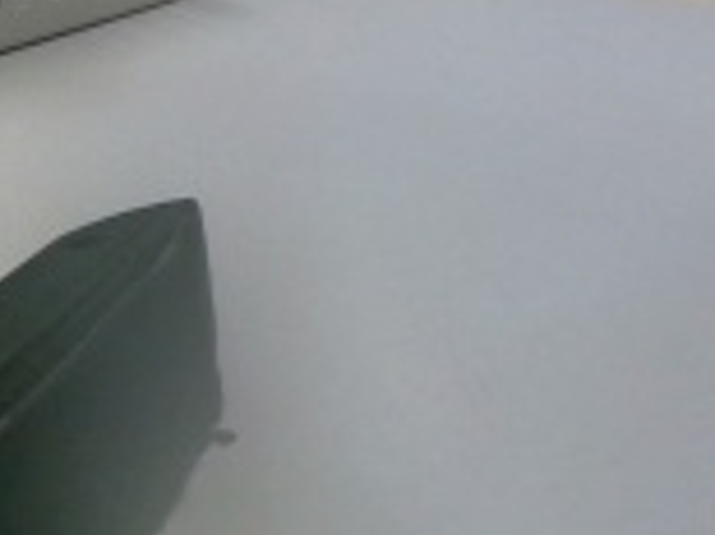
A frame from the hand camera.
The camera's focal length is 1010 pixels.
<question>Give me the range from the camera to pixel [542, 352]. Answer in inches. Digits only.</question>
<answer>9.7</answer>
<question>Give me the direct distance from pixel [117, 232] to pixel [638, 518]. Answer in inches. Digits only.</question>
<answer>5.6</answer>
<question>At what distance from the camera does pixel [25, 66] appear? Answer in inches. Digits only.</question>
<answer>18.0</answer>
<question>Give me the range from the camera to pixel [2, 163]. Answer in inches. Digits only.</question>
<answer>14.7</answer>
